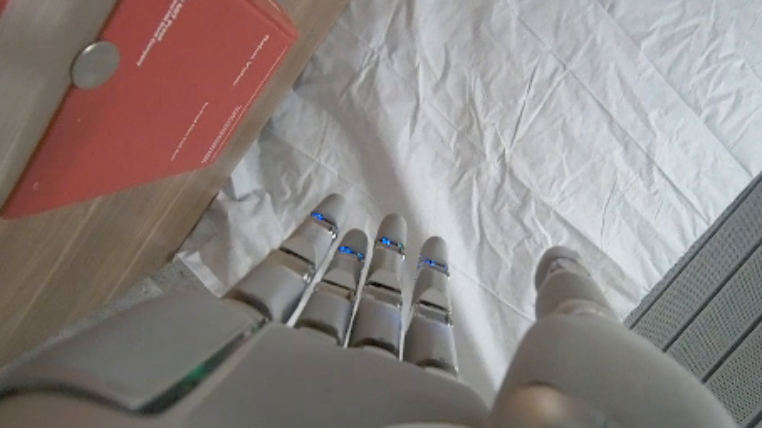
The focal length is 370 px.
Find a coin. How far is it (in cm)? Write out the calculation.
Position in the image: (94, 64)
Edges: (93, 42), (93, 88)
Apparent size = 88 - 42 = 46 px
True size ~ 2.0 cm
Depth = focal length * true size / apparent size = 370 * 2.0 / 46 = 16.1 cm
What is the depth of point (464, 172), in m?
0.715
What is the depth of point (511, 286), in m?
0.801
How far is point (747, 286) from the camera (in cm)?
139.5
